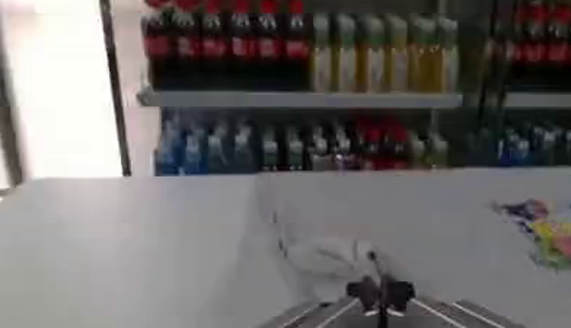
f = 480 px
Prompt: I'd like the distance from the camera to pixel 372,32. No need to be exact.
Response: Roughly 4 feet from the viewpoint.

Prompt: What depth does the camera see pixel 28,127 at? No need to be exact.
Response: Roughly 7 feet.

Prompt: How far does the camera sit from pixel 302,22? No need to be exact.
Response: About 4 feet from the camera.

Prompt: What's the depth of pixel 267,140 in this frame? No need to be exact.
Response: Roughly 5 feet.

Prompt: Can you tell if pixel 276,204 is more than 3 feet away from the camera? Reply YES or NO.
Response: NO.

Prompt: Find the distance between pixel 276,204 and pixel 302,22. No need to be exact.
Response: ~3 feet

